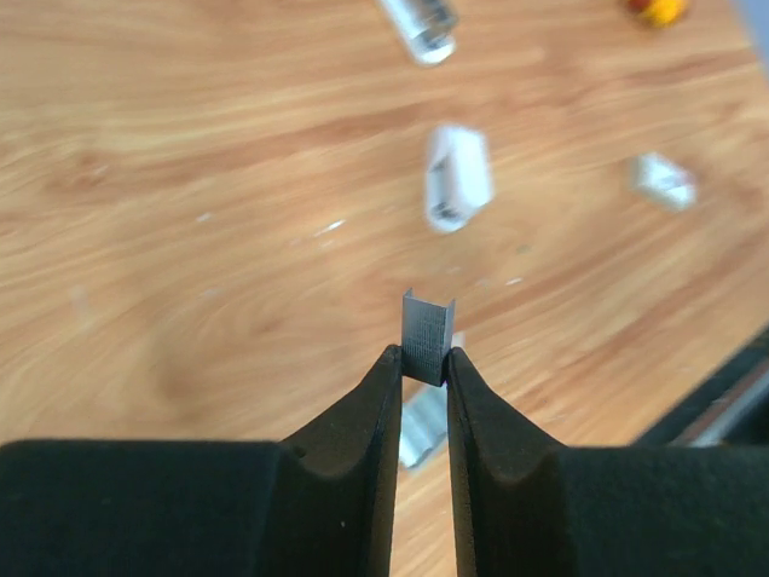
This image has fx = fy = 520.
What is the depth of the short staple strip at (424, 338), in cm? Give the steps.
True size ≈ 2.1 cm
Edge pixels: (420, 381), (429, 303)
Size in pixels = √((429 - 420)² + (381 - 303)²) = 79 px
Depth = focal length × true size / size in pixels = 520 × 2.1 / 79 = 13.8 cm
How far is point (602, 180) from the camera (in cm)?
41.9
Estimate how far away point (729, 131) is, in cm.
53.1
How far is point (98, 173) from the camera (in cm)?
25.1
